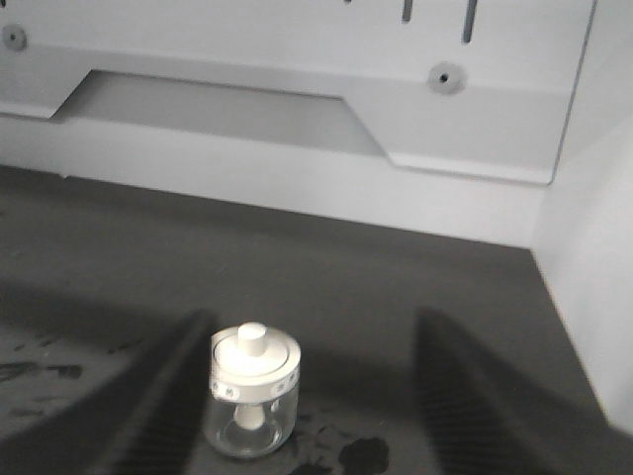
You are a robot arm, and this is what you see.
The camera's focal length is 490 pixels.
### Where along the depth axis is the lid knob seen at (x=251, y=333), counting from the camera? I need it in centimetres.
around 39.8 centimetres

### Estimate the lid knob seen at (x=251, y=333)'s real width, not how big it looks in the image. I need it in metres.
around 0.022 metres

